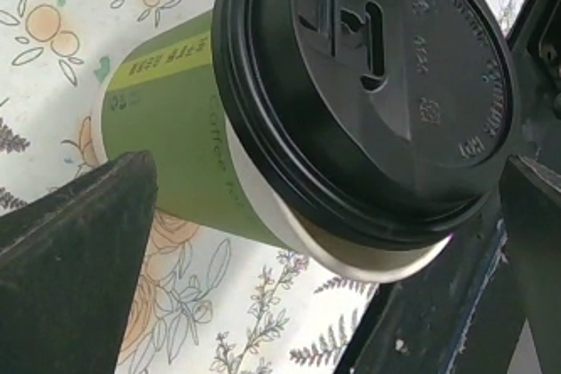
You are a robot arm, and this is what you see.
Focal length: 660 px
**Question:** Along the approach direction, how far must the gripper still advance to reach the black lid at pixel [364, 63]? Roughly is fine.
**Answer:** 0.02 m

